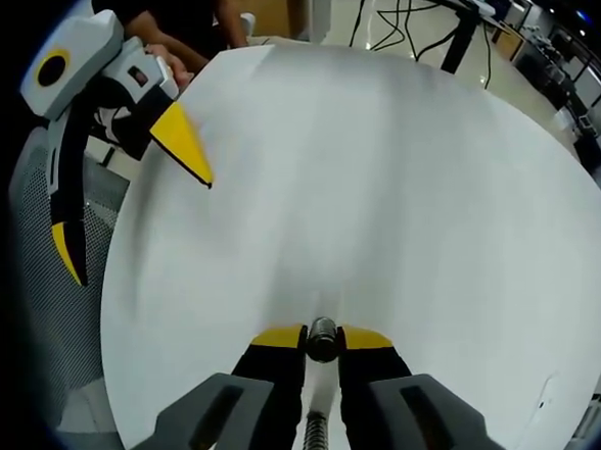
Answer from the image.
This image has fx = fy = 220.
Does the pin at (320, 343) fall at a range of less than 4.2 centimeters from the camera? No
the depth at pixel (267, 168)? 18.2 centimeters
What distance separates pixel (238, 291) from the camera? 15.3 centimeters
How far into the scene is pixel (440, 234), counting from the camera? 15.1 centimeters
In this picture, how far from the camera is pixel (251, 218)? 16.9 centimeters
Which is the closer of the two, pixel (209, 156) or pixel (367, 231)? Pixel (367, 231)
From where this photo was taken, how far away is pixel (472, 184)? 16.1 centimeters
